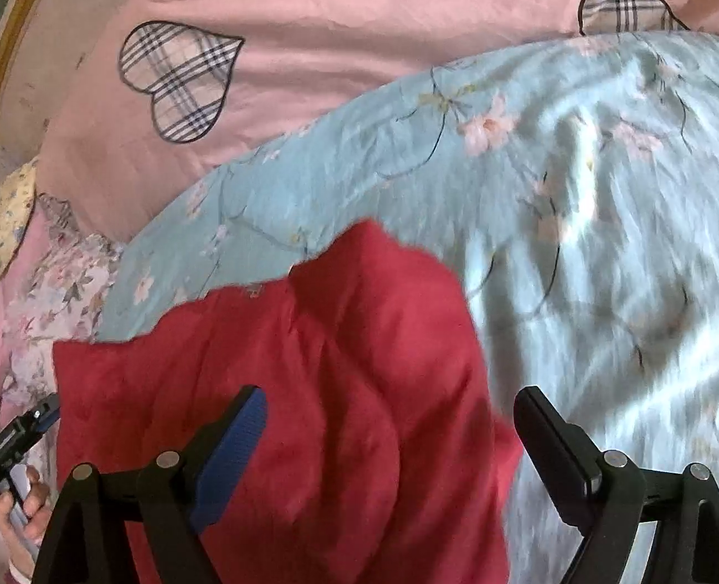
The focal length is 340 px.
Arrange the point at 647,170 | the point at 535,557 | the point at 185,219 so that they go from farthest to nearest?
the point at 185,219
the point at 647,170
the point at 535,557

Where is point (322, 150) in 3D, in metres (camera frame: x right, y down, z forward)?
(-0.046, -0.167, 0.381)

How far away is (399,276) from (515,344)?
101mm

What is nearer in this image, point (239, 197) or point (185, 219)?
point (239, 197)

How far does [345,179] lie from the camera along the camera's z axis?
361mm

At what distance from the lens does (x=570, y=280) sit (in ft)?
0.613

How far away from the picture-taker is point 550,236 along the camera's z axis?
0.680ft

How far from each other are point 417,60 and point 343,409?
1.266ft

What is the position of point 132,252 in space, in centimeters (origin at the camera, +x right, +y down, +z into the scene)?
(-47.5, -8.1, 59.6)

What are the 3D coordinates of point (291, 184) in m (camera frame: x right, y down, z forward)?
(-0.083, -0.129, 0.395)

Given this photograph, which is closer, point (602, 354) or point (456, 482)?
point (456, 482)

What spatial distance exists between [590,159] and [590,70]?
0.122m

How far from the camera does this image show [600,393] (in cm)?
14.5

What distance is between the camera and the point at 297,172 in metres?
0.392

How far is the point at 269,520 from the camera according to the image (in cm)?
10.2

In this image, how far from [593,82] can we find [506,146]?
0.124 metres

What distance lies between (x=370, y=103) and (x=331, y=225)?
160 millimetres

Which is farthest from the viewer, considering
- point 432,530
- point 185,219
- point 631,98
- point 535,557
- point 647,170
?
point 185,219

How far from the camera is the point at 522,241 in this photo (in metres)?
0.221

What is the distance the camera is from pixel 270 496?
0.107 meters

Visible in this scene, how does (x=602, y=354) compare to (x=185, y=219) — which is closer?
(x=602, y=354)

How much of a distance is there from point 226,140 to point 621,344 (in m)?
0.513

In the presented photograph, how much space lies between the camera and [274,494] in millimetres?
108
